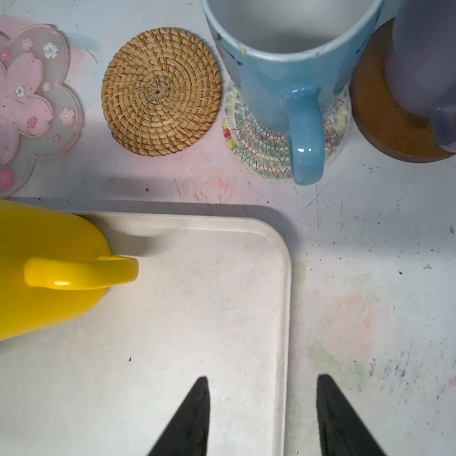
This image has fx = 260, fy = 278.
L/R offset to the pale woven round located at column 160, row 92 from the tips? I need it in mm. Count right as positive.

-88

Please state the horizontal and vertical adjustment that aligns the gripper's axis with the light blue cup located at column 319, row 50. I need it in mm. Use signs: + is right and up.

[24, 105]

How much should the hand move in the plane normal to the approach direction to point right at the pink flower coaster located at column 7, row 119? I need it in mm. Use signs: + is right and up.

[-241, 73]

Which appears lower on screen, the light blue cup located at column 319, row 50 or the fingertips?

the fingertips

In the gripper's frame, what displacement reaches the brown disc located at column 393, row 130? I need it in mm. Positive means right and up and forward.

[103, 69, 151]

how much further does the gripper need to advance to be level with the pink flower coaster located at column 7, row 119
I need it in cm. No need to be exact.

20

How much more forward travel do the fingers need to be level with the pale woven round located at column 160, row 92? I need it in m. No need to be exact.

0.19

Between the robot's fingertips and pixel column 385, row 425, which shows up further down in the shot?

pixel column 385, row 425

